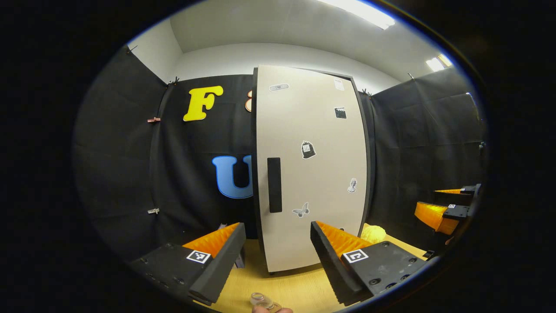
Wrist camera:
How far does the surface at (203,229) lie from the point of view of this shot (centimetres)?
Around 77.2 centimetres.
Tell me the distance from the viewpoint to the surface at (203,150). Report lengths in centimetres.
79.6 centimetres from the camera.
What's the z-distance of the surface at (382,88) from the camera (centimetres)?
Its depth is about 104.6 centimetres.
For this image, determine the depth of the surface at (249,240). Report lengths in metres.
Roughly 0.781 metres from the viewpoint.
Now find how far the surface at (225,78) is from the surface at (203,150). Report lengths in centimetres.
65.6 centimetres
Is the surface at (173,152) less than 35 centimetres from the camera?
No
